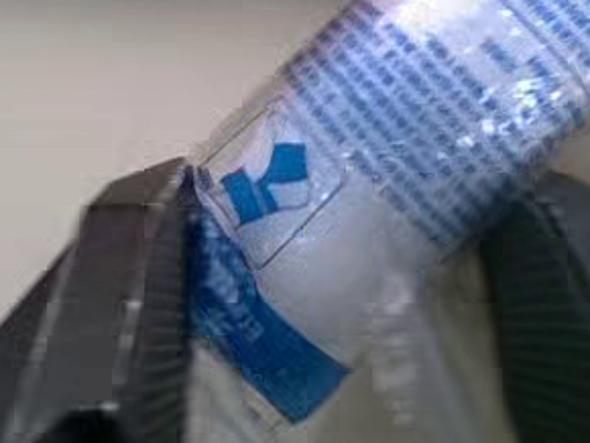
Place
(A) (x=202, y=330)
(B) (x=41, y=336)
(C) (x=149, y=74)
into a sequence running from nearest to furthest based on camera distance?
(B) (x=41, y=336)
(A) (x=202, y=330)
(C) (x=149, y=74)

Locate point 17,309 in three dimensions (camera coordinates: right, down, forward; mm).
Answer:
(-23, 7, 66)

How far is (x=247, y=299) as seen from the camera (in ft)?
0.280

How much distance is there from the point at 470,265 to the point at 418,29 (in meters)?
0.029

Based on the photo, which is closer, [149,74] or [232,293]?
[232,293]

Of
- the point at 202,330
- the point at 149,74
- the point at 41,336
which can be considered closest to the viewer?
the point at 41,336

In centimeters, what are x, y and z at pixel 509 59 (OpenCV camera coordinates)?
(2.1, -1.6, 8.0)

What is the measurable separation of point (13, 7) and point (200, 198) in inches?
3.05

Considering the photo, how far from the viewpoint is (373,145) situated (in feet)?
0.264

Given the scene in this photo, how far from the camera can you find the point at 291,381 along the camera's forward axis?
8.8cm

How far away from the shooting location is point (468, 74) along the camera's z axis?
79mm

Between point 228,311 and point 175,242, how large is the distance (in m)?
0.011

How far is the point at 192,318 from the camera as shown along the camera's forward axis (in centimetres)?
8.7

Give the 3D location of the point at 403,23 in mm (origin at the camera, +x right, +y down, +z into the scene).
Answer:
(11, -20, 81)

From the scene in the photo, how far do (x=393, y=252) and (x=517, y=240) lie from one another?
12 millimetres

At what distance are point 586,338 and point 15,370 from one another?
0.045 meters

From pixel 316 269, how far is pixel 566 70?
0.032m

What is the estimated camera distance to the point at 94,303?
2.60 inches

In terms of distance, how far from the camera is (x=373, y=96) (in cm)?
8.0

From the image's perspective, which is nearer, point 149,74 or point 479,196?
point 479,196

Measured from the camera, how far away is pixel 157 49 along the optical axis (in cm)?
13.3

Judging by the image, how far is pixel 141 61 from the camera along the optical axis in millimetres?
133
